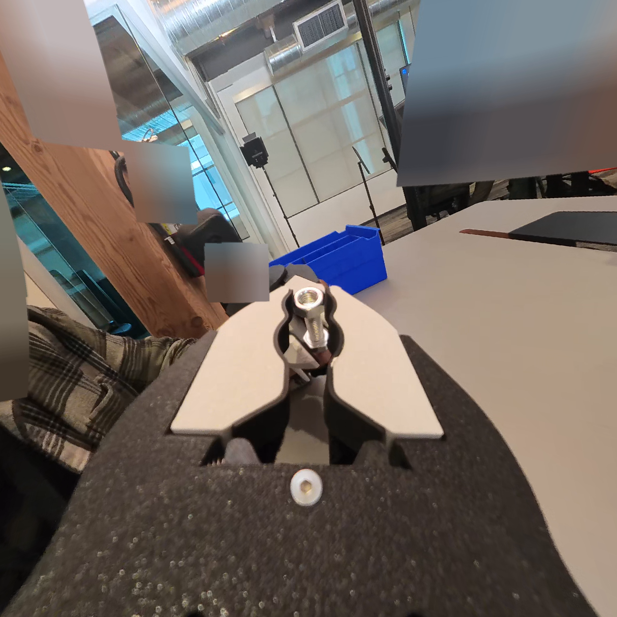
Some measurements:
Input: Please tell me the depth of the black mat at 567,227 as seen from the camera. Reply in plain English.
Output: The distance between the lens and the black mat at 567,227 is 41.6 centimetres.
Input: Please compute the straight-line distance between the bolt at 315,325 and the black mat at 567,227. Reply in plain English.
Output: The actual distance between the bolt at 315,325 and the black mat at 567,227 is close to 50.8 centimetres.
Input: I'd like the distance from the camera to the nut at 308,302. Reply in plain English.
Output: From the viewpoint of this photo, the nut at 308,302 is 14.6 centimetres away.
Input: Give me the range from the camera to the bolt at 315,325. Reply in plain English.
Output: The bolt at 315,325 sits 15.4 centimetres from the camera.
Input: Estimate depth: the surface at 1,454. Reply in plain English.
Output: The surface at 1,454 sits 22.8 centimetres from the camera.
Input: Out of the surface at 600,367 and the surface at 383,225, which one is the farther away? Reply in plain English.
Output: Of the surface at 600,367 and the surface at 383,225, the one sitting further away is the surface at 383,225.
